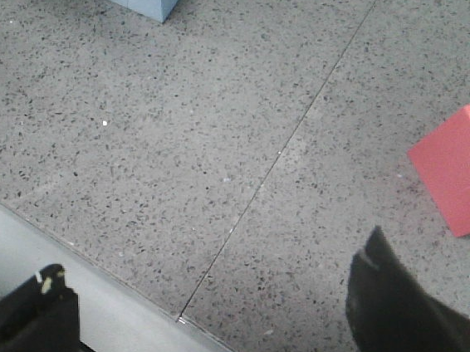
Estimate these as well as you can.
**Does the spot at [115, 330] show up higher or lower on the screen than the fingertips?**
Lower.

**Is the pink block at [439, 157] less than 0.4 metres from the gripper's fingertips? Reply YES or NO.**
YES.

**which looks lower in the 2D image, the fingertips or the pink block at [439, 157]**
The fingertips.

